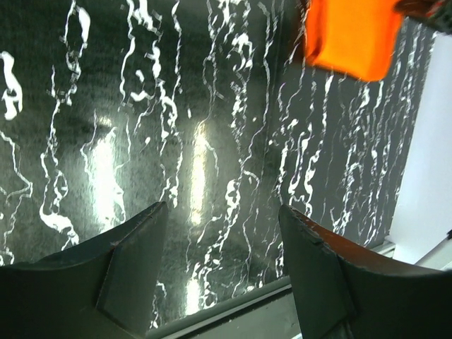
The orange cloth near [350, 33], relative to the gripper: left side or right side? right
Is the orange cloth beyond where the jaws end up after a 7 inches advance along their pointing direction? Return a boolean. true
